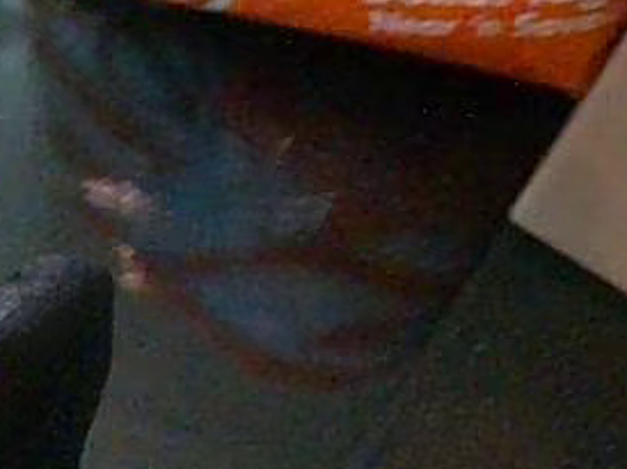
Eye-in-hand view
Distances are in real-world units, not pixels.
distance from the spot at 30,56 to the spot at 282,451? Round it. Looks like 8 in.
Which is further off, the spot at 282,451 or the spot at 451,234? The farther one is the spot at 451,234.
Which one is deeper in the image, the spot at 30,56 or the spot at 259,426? The more distant is the spot at 30,56.
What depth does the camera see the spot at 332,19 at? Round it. Estimated at 15 in.
